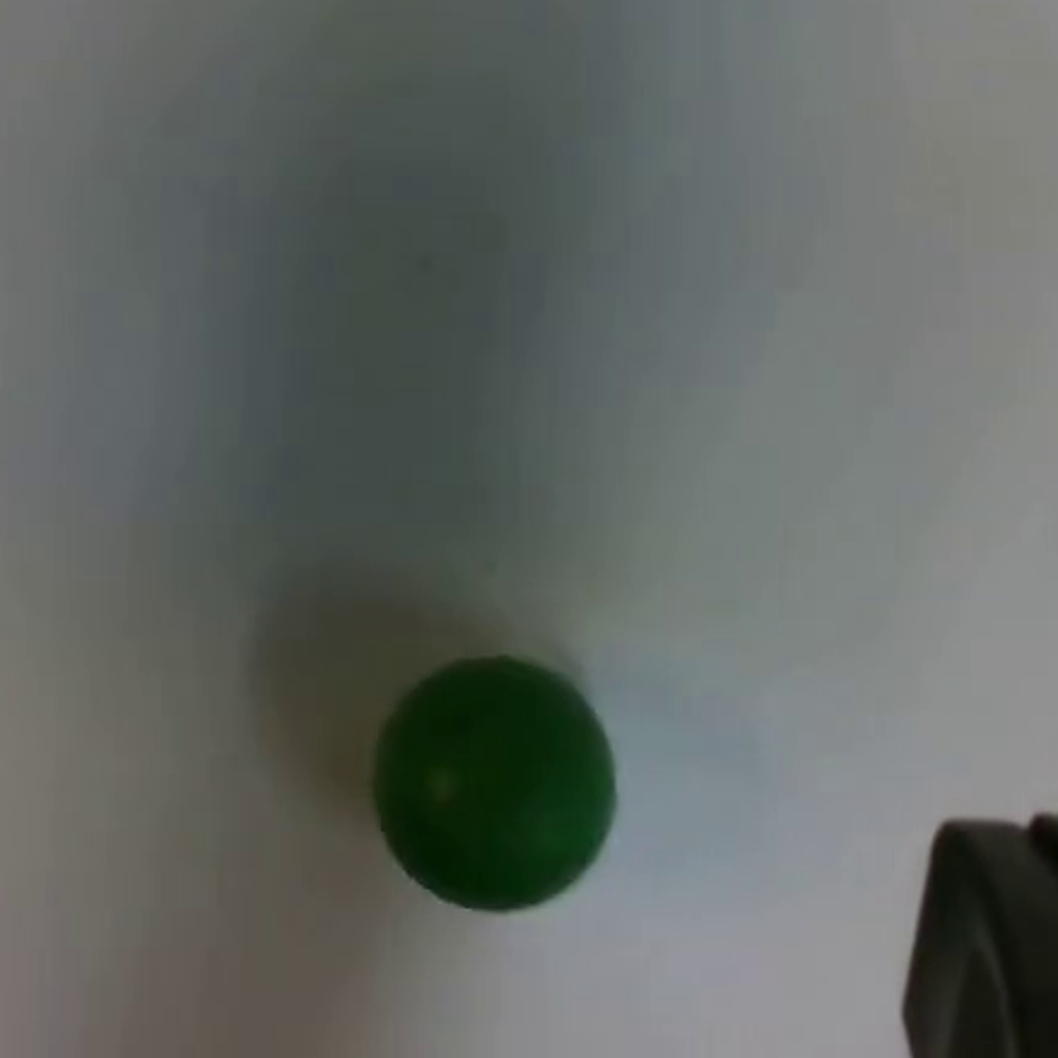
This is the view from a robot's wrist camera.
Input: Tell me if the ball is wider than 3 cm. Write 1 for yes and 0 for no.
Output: 1
